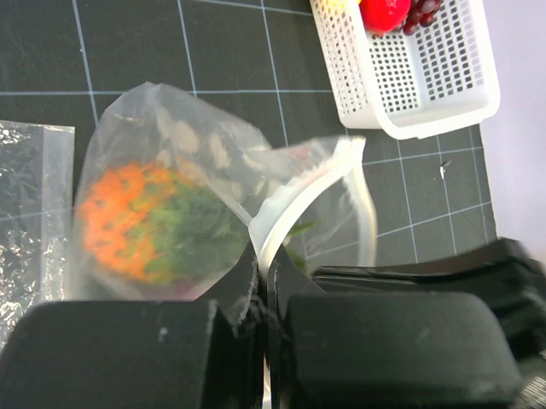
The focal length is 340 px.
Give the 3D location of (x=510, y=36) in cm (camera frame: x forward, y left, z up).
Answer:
(61.3, -43.8, 31.5)

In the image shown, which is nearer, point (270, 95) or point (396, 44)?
point (270, 95)

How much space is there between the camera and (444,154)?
58.7 centimetres

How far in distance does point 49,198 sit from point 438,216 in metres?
0.554

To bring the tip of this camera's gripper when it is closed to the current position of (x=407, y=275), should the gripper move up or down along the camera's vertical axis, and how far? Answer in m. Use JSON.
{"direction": "down", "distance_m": 0.023}

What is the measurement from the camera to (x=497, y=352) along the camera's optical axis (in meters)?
0.031

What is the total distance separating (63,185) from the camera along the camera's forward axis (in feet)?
0.996

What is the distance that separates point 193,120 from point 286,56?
6.34 inches

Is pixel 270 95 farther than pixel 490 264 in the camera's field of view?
Yes

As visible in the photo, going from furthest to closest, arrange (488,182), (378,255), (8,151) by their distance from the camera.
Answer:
(488,182) > (378,255) > (8,151)

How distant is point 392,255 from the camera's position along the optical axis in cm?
50.7

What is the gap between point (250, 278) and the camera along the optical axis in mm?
99

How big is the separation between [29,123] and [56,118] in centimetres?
2.2

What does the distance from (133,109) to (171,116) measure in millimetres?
37

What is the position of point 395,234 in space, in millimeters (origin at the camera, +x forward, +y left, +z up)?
(514, -187, -44)

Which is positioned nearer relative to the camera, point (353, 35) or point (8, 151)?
point (8, 151)

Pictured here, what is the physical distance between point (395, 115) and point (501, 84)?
11.48 inches

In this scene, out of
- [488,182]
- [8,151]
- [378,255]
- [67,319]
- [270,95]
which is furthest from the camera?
[488,182]

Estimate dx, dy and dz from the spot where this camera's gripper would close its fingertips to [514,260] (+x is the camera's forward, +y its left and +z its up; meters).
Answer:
(0.028, -0.132, -0.011)

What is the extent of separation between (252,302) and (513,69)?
757 mm

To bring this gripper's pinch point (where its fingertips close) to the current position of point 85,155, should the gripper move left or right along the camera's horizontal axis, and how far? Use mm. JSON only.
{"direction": "left", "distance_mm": 175}

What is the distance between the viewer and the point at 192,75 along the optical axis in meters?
0.371

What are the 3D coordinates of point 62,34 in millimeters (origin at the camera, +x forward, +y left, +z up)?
(311, 199, 162)

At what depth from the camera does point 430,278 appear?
0.634 feet

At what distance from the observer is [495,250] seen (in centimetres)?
19.1

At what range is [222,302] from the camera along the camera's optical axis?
0.080 m

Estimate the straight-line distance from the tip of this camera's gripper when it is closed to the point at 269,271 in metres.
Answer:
0.042
